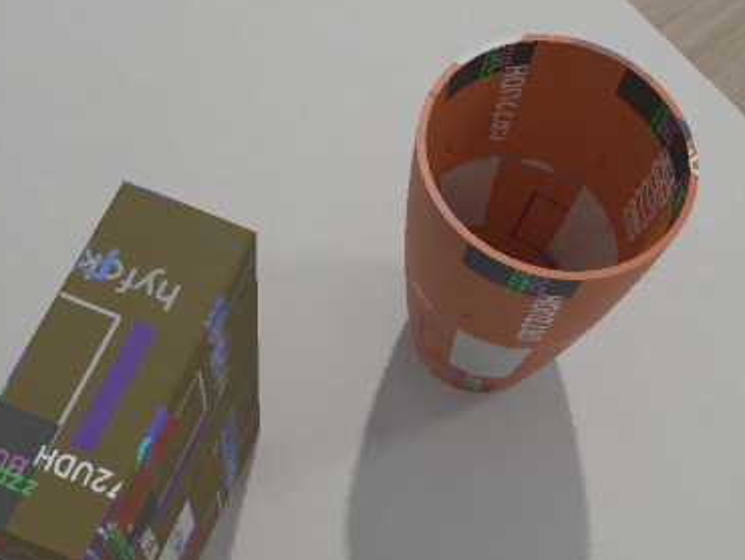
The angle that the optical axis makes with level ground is 63 deg.
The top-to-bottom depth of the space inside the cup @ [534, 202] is 4 inches.
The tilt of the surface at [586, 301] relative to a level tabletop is 87 deg.
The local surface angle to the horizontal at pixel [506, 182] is 83 deg.
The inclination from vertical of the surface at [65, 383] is 90 deg.
